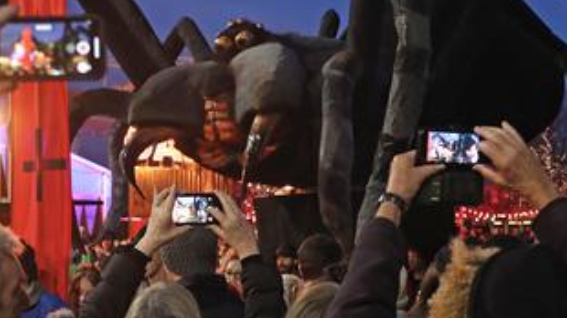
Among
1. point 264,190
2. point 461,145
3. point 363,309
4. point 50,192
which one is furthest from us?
point 264,190

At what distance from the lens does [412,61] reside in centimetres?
907

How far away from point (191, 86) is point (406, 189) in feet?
30.3

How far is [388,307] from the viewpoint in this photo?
2.19m

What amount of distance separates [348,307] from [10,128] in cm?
772

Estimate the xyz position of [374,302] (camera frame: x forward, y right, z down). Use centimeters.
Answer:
(218, 21, 33)

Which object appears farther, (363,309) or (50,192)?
(50,192)

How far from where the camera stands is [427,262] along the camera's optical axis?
40.1 feet

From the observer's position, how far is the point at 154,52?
1265cm

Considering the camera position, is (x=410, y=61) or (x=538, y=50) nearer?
(x=410, y=61)

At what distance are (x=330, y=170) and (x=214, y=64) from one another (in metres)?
2.79

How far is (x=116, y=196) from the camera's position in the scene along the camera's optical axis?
480 inches

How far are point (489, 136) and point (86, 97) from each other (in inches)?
451

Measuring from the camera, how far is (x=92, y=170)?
27.6 m

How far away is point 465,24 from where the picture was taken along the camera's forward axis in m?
12.0

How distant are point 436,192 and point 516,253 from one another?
193cm

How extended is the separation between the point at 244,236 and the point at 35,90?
19.4 feet

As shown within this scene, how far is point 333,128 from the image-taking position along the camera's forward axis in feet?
31.9

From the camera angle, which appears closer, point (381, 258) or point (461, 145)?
point (381, 258)

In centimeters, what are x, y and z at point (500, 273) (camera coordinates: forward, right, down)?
(193, 44, 23)

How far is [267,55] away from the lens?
441 inches

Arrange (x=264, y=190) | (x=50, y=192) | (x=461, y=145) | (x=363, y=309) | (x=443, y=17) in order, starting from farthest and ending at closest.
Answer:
(x=264, y=190) → (x=443, y=17) → (x=50, y=192) → (x=461, y=145) → (x=363, y=309)

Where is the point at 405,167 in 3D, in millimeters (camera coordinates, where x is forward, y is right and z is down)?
(2546, 327, 22)
